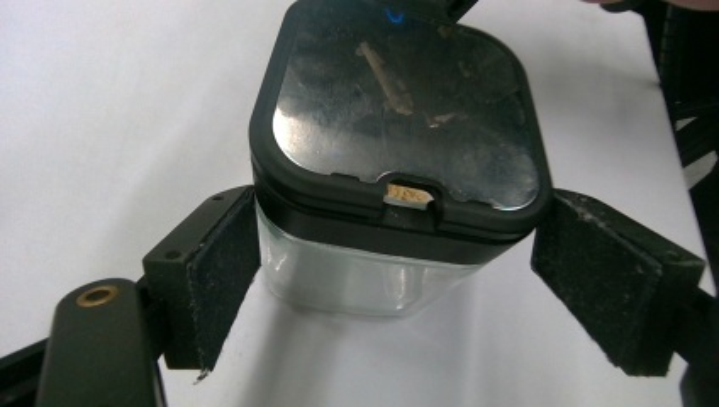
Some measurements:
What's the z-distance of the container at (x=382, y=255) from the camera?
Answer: ~8.6 centimetres.
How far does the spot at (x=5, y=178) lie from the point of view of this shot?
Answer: ~15.0 centimetres.
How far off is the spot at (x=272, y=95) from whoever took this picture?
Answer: ~8.0 centimetres.
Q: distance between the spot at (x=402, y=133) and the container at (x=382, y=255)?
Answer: ~2.8 centimetres.
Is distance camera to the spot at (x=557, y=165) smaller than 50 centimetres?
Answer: Yes.
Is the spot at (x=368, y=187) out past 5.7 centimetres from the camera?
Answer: Yes.
